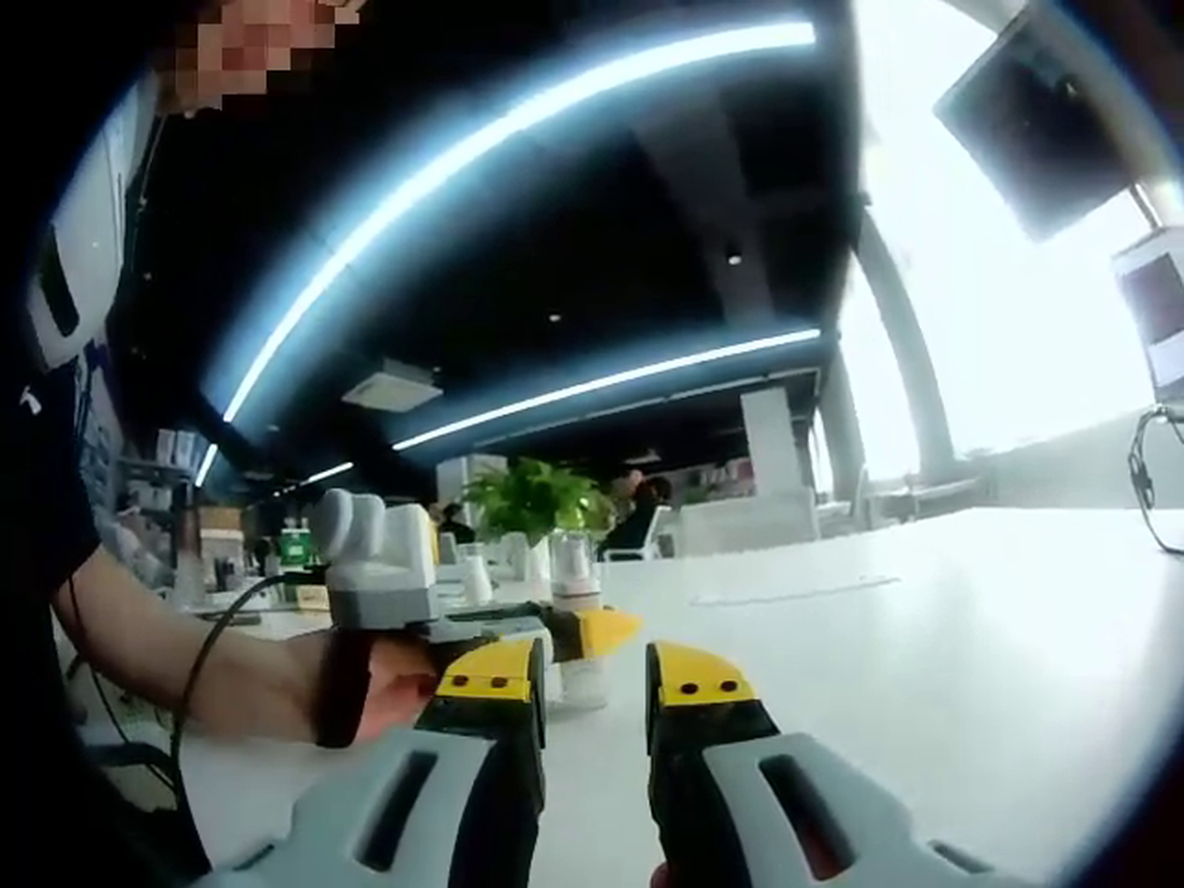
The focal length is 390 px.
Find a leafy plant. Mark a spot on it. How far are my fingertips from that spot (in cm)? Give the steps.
Where the fingertips would meet: pixel (641, 616), depth ≈ 12.8 cm
Leafy plant: pixel (537, 498), depth ≈ 92.5 cm
Ahead = object depth − fingertip depth = 92.5 − 12.8 = 79.7 cm
Right of the fingertips ≈ -18.2 cm
Down from the fingertips ≈ 4.6 cm
Total distance = √(ahead² + right² + down²) = √(79.7² + (-18.2)² + 4.6²) = 81.9 cm
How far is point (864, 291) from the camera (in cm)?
243.8
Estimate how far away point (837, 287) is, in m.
2.903
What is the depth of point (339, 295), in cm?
232.4
